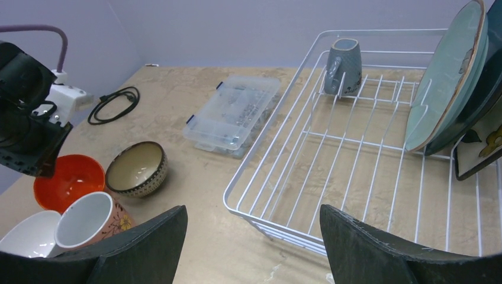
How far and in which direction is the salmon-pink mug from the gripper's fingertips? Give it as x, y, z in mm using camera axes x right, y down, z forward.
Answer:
-236, 74, 236
